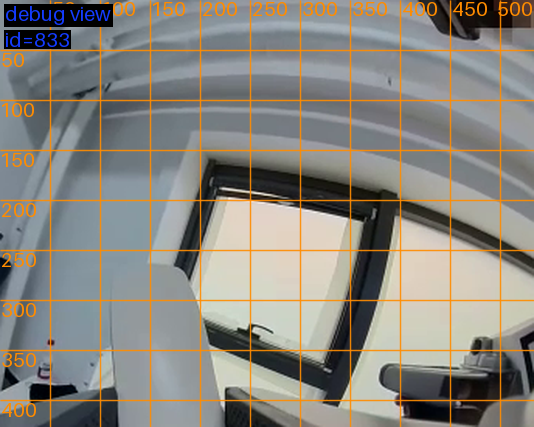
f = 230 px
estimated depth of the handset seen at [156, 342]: 3.2 inches
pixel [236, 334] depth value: 41.8 inches
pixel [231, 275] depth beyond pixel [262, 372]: 8.3 inches
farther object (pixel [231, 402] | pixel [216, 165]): pixel [216, 165]
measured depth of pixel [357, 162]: 42.6 inches
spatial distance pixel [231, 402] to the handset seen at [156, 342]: 1.7 inches
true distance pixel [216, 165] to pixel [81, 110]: 33.2 inches
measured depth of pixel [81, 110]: 41.0 inches
